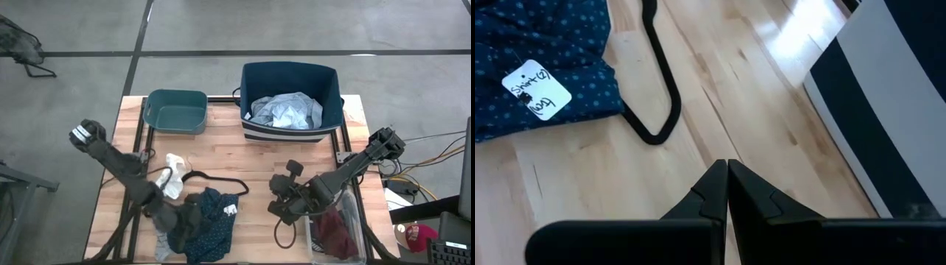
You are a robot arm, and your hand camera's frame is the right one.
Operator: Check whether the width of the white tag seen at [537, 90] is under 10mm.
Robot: No
